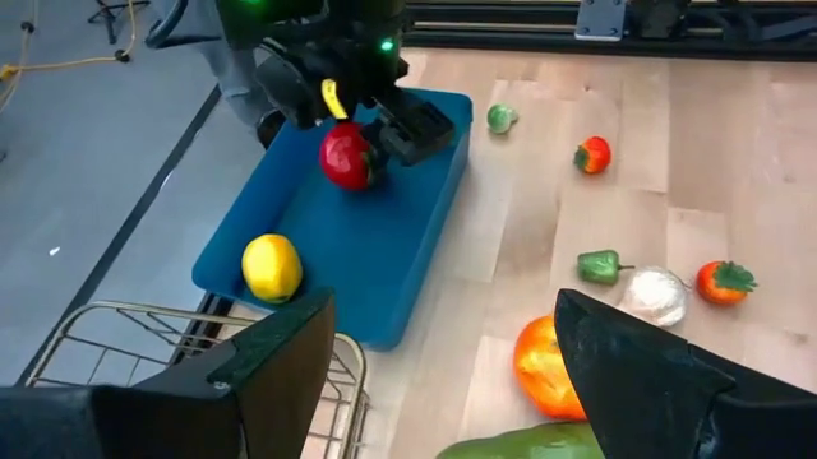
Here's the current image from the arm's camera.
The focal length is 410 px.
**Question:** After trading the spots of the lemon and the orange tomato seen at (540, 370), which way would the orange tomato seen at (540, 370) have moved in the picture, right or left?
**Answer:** left

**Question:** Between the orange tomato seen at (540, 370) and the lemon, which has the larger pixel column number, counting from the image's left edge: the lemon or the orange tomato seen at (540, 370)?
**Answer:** the orange tomato

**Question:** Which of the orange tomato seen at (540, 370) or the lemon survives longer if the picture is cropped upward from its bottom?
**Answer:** the lemon

